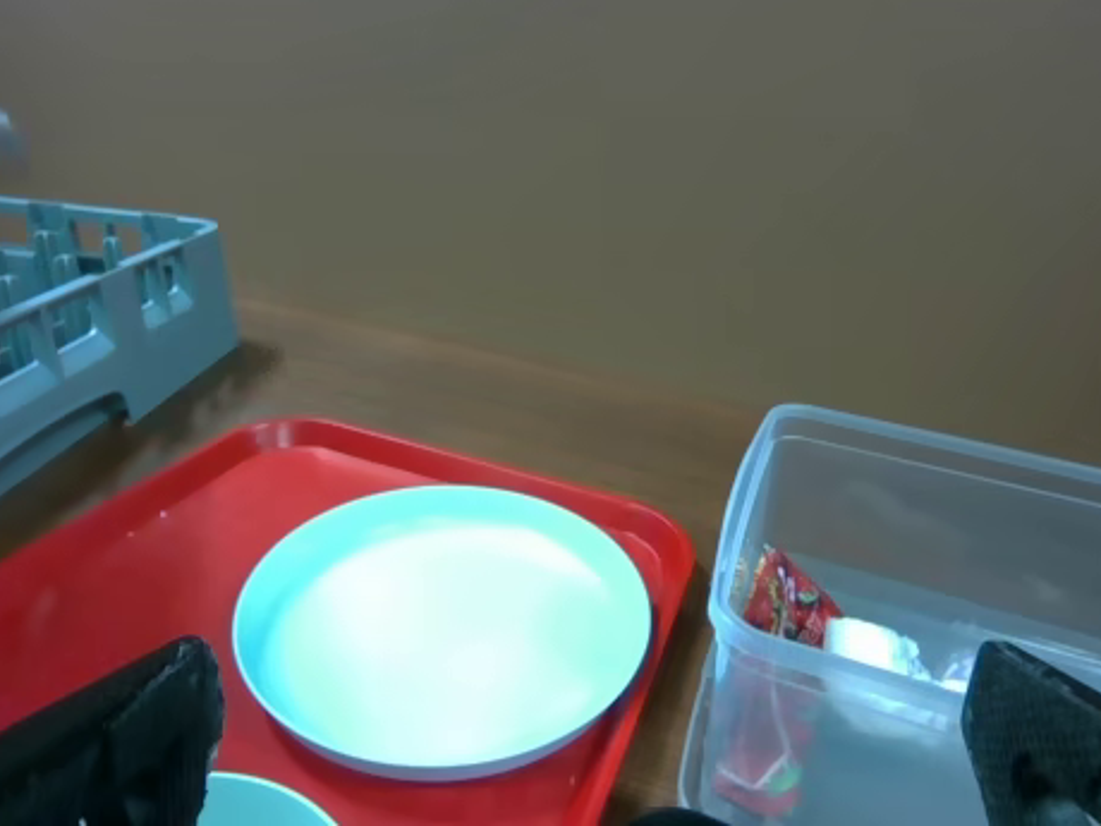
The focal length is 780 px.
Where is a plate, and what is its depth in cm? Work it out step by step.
Position in the image: (443, 618)
Edge pixels: (235, 633), (649, 633)
Span in pixels = 649 - 235 = 414 px
Physical span ~ 18.3 cm
Distance from the camera = focal length * physical span / span in pixels = 780 * 18.3 / 414 = 34.5 cm
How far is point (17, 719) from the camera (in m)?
0.299
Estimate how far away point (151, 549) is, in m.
0.396
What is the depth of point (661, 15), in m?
0.524
